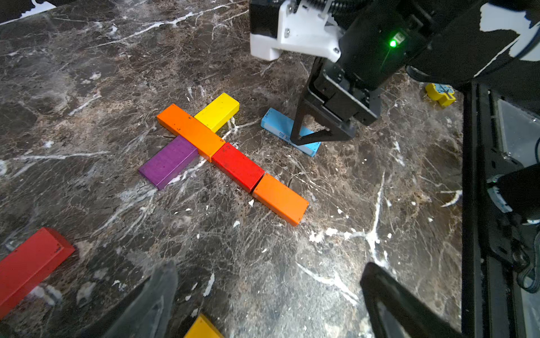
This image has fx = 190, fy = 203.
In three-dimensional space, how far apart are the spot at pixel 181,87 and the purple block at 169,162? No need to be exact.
approximately 13cm

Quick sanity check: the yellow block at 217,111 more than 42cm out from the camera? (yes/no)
no

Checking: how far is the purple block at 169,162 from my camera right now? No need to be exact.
approximately 21cm

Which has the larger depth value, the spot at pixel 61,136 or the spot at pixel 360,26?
the spot at pixel 61,136

